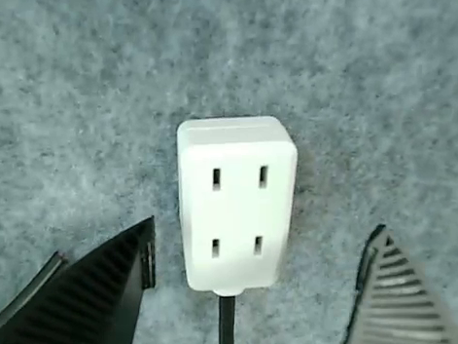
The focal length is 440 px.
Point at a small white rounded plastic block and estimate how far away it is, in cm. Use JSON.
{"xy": [237, 163], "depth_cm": 10.8}
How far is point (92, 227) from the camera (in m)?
0.138
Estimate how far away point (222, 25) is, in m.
0.110
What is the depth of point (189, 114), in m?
0.122
